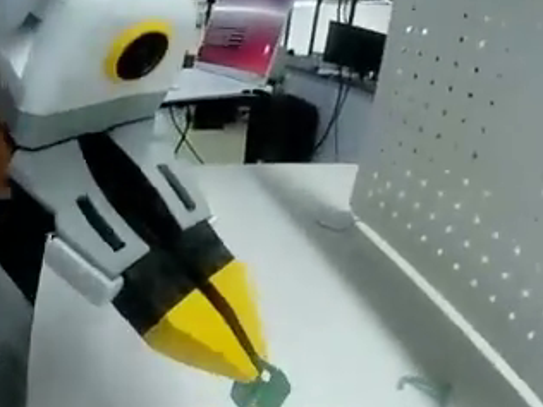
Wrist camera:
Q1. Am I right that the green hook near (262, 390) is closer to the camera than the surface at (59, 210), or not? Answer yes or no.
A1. no

